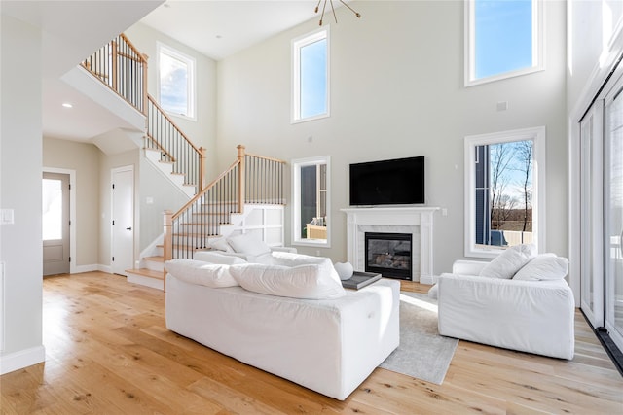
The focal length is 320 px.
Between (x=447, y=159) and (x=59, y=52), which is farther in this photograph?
(x=447, y=159)

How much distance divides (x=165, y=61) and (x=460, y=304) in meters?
7.77

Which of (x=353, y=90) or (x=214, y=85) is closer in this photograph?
(x=353, y=90)

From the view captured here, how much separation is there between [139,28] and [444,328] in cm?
782

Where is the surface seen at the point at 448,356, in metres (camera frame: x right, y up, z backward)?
(1.13, -1.23, -2.62)

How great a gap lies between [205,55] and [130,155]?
358cm

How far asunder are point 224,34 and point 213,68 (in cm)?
132

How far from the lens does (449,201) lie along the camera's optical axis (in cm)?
504

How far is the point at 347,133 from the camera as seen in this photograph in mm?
6129

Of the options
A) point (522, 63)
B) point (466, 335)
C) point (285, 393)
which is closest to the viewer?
point (285, 393)

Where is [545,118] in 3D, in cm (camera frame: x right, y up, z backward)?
(319, 122, -432)

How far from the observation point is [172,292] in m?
3.10

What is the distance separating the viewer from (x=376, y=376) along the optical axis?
2301 millimetres

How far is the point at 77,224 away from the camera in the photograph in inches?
259

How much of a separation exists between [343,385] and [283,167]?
214 inches

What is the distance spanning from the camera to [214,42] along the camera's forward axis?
749 centimetres

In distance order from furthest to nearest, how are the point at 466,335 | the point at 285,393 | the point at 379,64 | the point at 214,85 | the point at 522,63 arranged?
the point at 214,85, the point at 379,64, the point at 522,63, the point at 466,335, the point at 285,393

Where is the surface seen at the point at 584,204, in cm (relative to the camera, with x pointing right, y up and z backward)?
(318, 3, -369)

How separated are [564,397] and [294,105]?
6.32 meters

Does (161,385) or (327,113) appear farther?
(327,113)

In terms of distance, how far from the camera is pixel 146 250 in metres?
6.00

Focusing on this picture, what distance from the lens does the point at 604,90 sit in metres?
2.88

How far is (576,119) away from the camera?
377 centimetres
